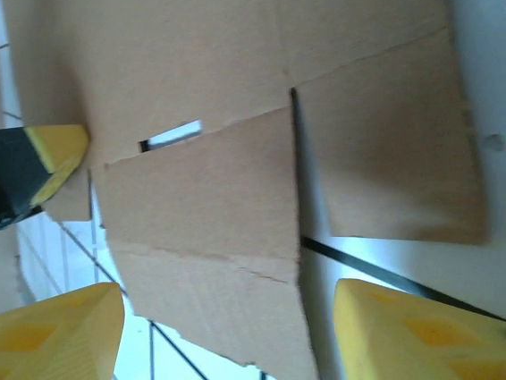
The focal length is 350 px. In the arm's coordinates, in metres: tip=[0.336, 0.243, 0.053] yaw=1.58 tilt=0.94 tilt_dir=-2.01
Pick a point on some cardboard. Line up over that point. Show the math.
Cardboard: at (161, 42)
Where the gripper would land: (319, 262)
Offset right in the picture ≈ -0.087 m
Offset up in the picture ≈ 0.089 m
Picture right, in the arm's axes = (cos(yaw), sin(yaw)) = (cos(1.58), sin(1.58)) = (-0.009, 1.000)
Picture up, in the arm's axes = (-sin(yaw), cos(yaw)) = (-1.000, -0.009)
Move = offset right × picture right + offset up × picture up = -0.087 × (-0.009, 1.000) + 0.089 × (-1.000, -0.009) = (-0.088, -0.088) m
Goal = tip + move = (0.336, 0.243) + (-0.088, -0.088) = (0.248, 0.155) m
Length of the move = √((-0.088)² + (-0.088)²) = 0.124 m
Already lined up (within 0.02 m)? 0.124 ≥ 0.02, so no
